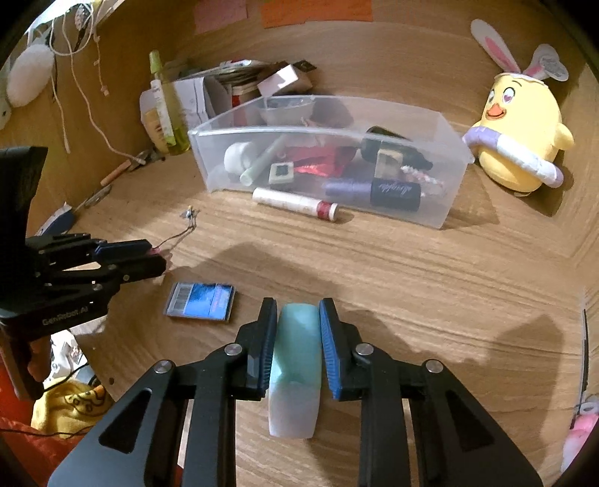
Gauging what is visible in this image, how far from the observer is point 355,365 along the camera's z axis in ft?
0.227

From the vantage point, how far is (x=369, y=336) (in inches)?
4.90

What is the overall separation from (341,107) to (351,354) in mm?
303

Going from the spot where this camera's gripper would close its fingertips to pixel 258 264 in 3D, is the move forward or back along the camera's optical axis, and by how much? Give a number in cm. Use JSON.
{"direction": "forward", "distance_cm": 4.2}

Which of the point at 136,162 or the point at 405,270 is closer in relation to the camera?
the point at 405,270

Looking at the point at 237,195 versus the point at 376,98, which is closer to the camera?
the point at 237,195

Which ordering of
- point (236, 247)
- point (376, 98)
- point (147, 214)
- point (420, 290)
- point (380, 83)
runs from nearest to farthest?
1. point (420, 290)
2. point (236, 247)
3. point (147, 214)
4. point (380, 83)
5. point (376, 98)

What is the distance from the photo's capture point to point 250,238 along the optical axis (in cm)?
19.2

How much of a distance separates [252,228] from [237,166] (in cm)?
6.9

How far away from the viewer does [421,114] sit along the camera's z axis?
0.230 m

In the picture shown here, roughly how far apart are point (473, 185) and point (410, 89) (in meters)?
0.204

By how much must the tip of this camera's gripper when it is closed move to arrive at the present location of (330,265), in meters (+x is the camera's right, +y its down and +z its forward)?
(0.024, -0.024, 0.035)

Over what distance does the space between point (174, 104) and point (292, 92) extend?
21.4 centimetres

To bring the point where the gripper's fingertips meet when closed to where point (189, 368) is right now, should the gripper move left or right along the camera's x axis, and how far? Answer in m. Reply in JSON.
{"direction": "left", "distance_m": 0.039}

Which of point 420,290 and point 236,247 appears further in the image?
point 236,247

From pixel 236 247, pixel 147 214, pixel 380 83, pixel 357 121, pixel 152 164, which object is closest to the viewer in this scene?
pixel 236 247

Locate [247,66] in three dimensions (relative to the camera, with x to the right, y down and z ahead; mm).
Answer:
(-76, -287, 277)

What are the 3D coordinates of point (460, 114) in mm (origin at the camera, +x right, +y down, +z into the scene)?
(285, -231, 271)

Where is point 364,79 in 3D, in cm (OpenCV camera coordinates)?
(12.1, -29.6, 31.2)

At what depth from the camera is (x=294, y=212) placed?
211 mm

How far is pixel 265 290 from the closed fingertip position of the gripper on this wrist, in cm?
3.4

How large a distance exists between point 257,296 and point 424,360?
11.5 centimetres

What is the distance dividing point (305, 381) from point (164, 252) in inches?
6.83

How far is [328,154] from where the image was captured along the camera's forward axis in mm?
171

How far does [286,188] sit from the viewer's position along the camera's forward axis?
0.717 ft

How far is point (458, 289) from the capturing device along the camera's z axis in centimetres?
13.6

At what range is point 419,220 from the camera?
0.596 feet
